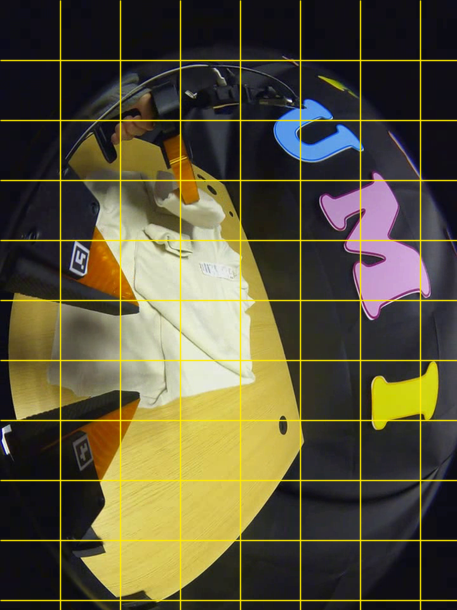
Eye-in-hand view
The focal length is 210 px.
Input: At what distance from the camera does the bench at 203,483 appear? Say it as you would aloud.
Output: Twenty-three centimetres.
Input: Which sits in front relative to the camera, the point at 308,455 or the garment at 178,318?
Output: The garment at 178,318.
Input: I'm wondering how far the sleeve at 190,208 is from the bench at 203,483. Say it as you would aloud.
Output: Forty-three centimetres.
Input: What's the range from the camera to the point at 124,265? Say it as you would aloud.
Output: Twenty-eight centimetres.
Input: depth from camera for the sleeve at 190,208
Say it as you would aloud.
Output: Twenty-eight centimetres.
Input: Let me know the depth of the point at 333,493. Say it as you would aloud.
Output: Thirty-seven centimetres.
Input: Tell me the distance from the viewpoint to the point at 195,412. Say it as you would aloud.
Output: Twenty-nine centimetres.
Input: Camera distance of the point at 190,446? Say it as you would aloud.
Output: Twenty-five centimetres.
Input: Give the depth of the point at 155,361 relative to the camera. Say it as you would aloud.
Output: Twenty-six centimetres.
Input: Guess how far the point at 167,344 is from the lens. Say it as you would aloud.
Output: Thirty centimetres.
